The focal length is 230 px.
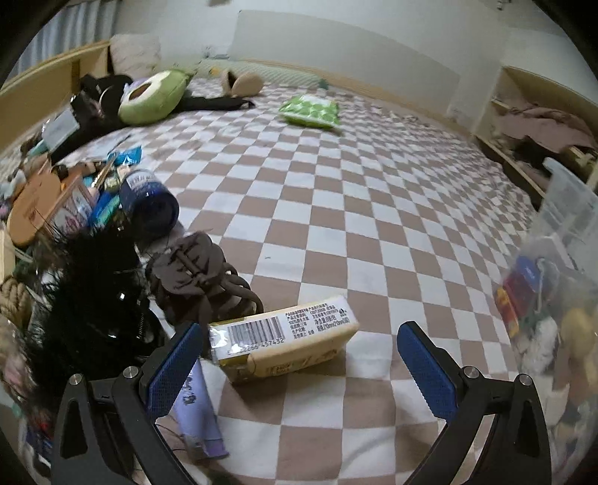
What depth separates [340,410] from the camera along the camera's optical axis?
0.123m

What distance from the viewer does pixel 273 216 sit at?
239mm

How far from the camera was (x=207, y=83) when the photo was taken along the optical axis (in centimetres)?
70.2

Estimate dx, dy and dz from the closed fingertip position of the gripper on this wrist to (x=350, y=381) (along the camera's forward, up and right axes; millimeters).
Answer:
(9, -49, 32)

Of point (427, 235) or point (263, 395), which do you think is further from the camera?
point (427, 235)

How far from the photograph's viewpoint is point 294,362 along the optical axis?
0.369 feet

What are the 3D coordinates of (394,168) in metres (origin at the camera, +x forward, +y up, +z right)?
(0.390, 0.167, 0.178)

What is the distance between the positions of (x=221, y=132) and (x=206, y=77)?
754mm

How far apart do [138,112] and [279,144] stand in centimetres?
34.2

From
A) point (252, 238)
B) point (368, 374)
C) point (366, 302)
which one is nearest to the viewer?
point (368, 374)

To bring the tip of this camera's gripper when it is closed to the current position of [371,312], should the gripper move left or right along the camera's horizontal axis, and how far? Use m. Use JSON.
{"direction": "right", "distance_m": 0.057}

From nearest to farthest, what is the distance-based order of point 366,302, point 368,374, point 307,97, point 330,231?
point 368,374
point 366,302
point 330,231
point 307,97

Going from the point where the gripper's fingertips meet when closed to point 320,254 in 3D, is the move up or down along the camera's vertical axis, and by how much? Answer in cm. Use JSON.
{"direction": "up", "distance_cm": 3.8}

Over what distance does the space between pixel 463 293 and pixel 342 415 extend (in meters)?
0.194

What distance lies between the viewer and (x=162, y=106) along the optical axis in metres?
0.354

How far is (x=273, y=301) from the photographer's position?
0.562ft

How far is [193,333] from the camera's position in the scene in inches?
3.71

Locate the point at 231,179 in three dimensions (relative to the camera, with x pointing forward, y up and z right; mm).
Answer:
(274, 98, -89)

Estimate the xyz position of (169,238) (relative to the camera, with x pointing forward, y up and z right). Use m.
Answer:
(0.192, 0.017, -0.125)

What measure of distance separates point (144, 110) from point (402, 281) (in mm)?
568

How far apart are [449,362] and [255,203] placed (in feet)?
0.767

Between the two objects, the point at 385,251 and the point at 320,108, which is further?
the point at 320,108

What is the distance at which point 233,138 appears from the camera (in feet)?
1.172

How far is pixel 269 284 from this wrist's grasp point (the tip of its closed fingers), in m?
0.060

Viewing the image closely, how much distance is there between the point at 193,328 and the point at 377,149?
0.485 metres

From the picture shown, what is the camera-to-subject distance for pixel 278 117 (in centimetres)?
46.4

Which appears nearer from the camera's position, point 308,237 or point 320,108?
point 308,237
